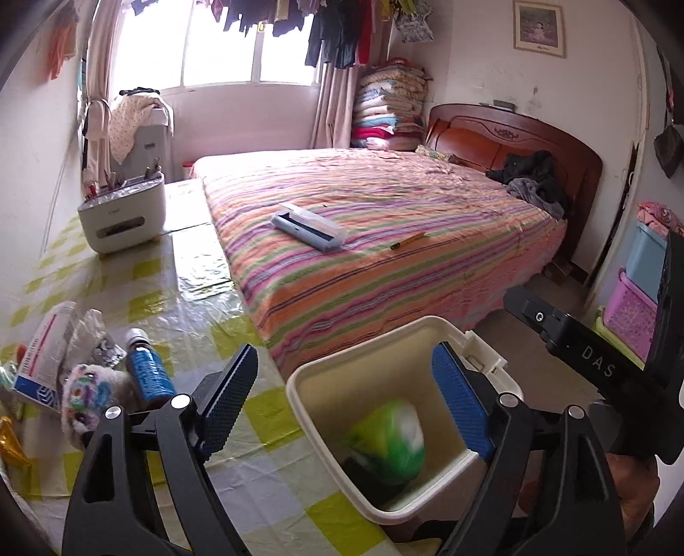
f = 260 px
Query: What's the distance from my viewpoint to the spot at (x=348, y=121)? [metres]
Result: about 2.47 metres
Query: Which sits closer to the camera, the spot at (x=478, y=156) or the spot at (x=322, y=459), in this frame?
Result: the spot at (x=322, y=459)
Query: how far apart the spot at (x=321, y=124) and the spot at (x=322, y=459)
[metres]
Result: about 3.02 metres
